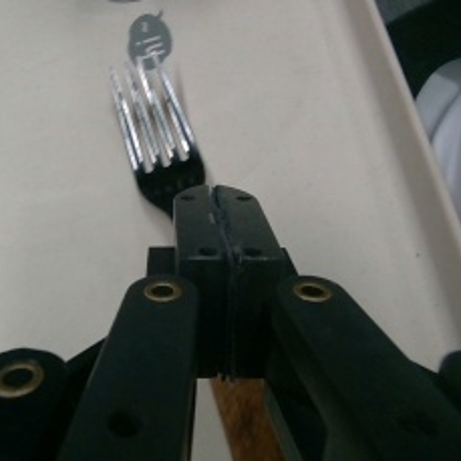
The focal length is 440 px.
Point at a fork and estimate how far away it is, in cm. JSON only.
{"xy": [164, 156], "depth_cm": 15.7}
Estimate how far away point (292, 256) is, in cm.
13.5
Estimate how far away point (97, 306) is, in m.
0.139
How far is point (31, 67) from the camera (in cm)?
18.7
